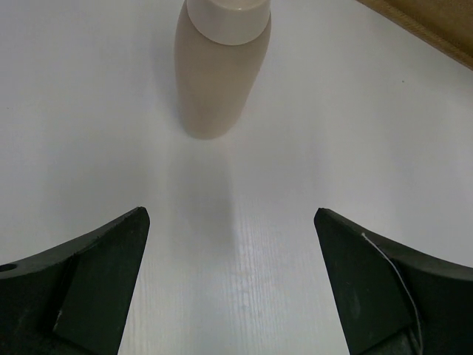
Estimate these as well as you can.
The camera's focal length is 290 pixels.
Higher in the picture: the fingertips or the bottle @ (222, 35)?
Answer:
the bottle @ (222, 35)
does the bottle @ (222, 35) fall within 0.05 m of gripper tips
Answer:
no
